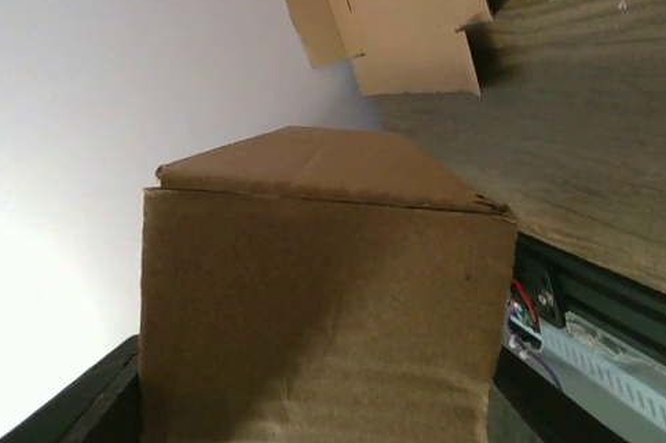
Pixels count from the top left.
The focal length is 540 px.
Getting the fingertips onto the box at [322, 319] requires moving 2 millimeters to the right, 23 millimeters up and 15 millimeters back.
